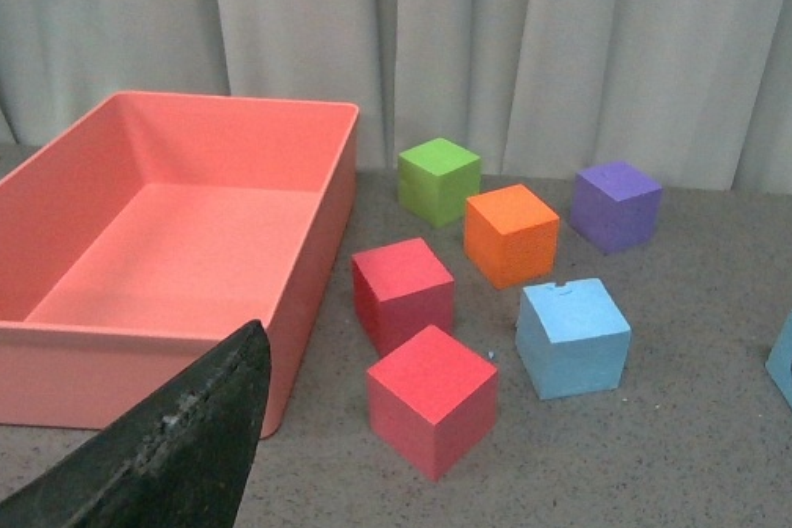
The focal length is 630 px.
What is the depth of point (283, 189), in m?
0.66
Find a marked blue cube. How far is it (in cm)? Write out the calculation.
Location: (572, 332)
Edges: (565, 285), (582, 392)
Apparent size = sqrt((582 - 565)**2 + (392 - 285)**2) = 108 px
Real size ~ 7.7 cm
Depth = focal length * real size / apparent size = 630 * 7.7 / 108 = 44.9 cm
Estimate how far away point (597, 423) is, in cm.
43.3
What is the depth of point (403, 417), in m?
0.38
